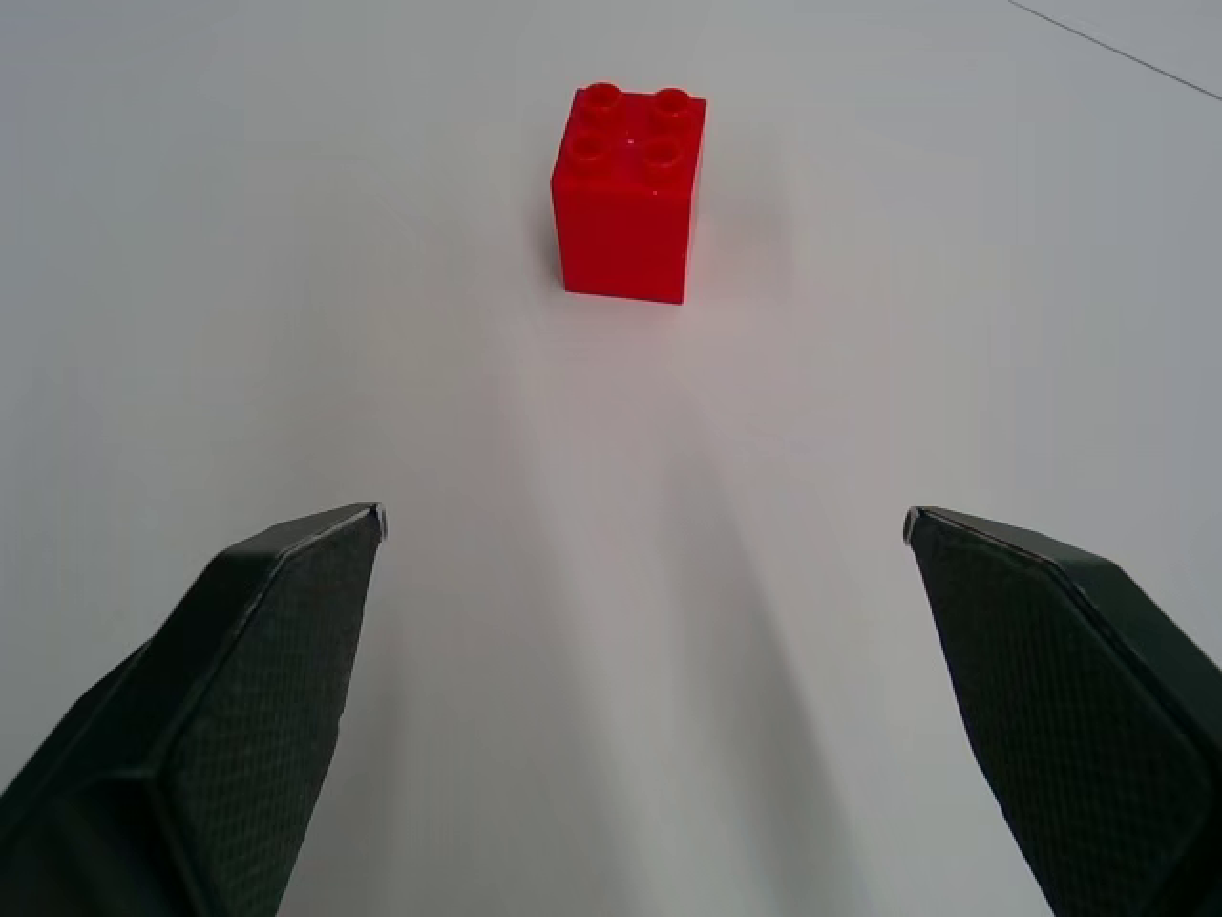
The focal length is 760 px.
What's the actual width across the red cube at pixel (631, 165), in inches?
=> 1.2 inches
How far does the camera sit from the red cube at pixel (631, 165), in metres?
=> 0.162 metres
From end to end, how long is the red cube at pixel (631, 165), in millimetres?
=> 46 millimetres
